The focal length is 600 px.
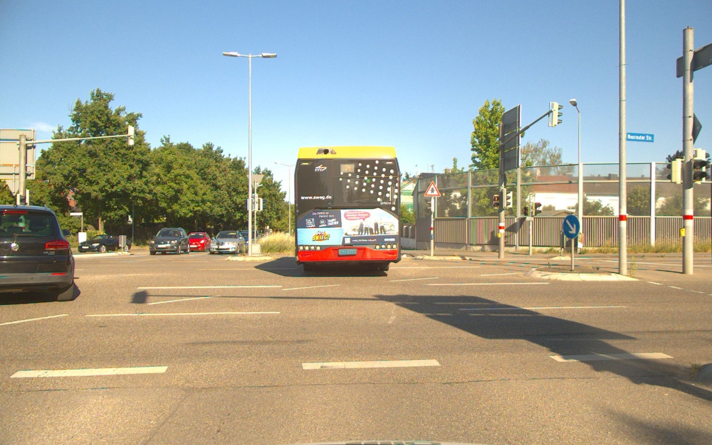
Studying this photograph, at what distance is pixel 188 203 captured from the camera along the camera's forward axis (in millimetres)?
68466

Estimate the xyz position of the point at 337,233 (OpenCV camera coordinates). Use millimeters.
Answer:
(-556, 329, 13762)

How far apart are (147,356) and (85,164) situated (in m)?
49.9

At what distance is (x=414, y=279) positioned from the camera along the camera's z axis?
46.3 feet

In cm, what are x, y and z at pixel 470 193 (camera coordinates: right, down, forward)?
(759, -171, 4198)

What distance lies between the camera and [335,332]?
319 inches

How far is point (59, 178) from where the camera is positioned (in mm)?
50149

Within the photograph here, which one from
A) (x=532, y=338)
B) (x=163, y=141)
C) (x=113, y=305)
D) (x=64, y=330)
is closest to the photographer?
(x=532, y=338)

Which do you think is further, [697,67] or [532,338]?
[697,67]

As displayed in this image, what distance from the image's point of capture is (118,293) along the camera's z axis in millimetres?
11853

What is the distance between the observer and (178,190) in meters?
65.2

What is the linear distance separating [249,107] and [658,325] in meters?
21.3

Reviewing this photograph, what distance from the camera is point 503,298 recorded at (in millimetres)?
11186

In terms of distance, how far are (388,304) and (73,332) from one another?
493cm

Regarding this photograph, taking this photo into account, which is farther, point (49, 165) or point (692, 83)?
point (49, 165)

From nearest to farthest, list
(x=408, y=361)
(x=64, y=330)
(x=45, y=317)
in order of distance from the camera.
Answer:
(x=408, y=361) < (x=64, y=330) < (x=45, y=317)

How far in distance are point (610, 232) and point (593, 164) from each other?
13.3ft

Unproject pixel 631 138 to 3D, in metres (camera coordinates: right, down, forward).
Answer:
(7.07, -2.00, 15.67)

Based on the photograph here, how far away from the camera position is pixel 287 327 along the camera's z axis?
843cm

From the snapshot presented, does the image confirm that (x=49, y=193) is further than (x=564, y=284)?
Yes

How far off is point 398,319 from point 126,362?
13.0 ft

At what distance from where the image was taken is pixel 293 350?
7.10m

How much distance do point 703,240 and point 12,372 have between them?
3683 centimetres
